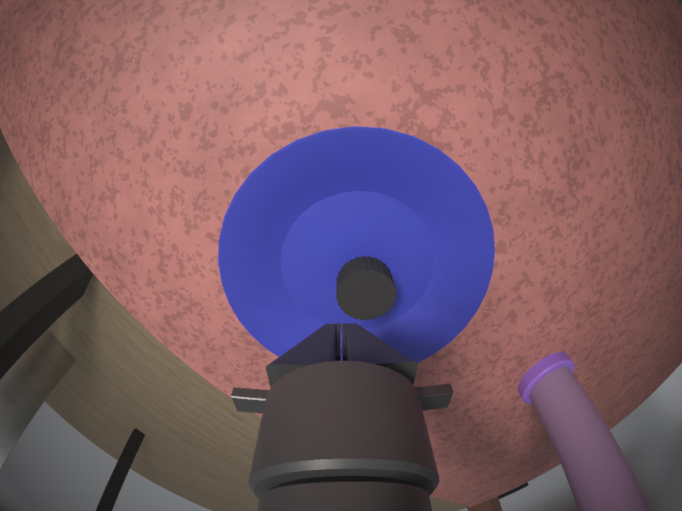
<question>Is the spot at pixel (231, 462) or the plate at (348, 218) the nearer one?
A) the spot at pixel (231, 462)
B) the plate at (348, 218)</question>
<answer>B</answer>
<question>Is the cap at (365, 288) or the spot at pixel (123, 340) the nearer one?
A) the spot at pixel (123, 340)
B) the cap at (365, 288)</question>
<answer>B</answer>
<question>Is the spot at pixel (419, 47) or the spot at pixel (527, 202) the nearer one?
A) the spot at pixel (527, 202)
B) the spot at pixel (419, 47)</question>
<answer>B</answer>
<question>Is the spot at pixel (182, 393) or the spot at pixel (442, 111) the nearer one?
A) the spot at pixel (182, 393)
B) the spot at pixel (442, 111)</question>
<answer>B</answer>
